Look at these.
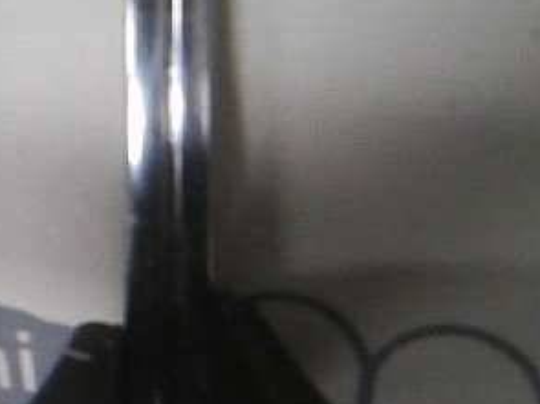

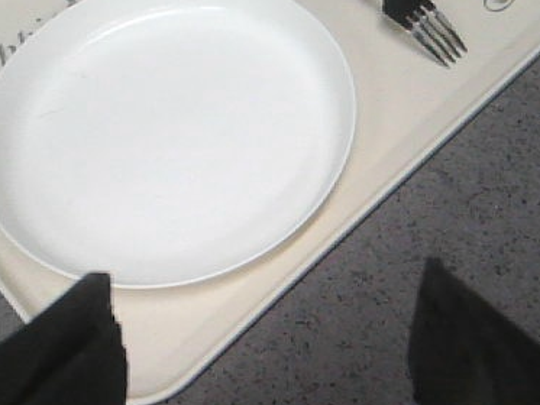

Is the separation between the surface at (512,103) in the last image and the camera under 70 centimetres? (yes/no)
Yes
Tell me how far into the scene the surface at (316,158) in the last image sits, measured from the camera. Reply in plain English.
The surface at (316,158) in the last image lies at roughly 34 centimetres from the camera.
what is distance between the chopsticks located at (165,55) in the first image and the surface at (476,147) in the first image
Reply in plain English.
From the chopsticks located at (165,55) in the first image to the surface at (476,147) in the first image it is 4 centimetres.
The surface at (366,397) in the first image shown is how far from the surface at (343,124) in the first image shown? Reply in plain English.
The vector from the surface at (343,124) in the first image shown to the surface at (366,397) in the first image shown has a length of 4 centimetres.
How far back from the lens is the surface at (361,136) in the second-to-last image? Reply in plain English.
The surface at (361,136) in the second-to-last image is at a depth of 11 centimetres.
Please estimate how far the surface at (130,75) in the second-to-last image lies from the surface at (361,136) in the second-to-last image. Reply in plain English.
The surface at (130,75) in the second-to-last image and the surface at (361,136) in the second-to-last image are 3 centimetres apart.
